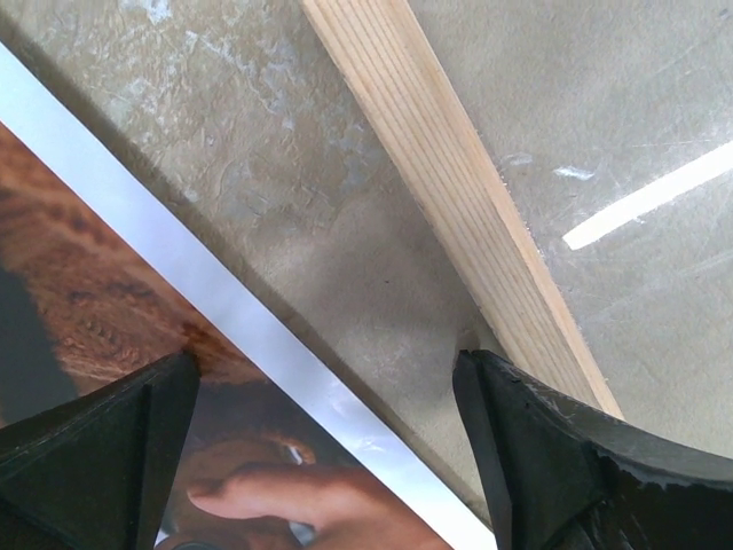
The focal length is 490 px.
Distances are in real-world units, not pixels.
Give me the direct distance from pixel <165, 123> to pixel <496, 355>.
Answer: 0.111 m
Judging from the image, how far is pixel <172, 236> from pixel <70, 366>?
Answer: 0.060 m
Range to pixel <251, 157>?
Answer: 0.130 m
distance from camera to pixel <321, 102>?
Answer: 0.124 m
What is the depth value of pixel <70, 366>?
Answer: 0.153 m
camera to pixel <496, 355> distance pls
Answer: 0.142 m
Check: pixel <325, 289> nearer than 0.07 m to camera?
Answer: no
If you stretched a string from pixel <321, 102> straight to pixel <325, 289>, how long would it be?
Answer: 0.051 m
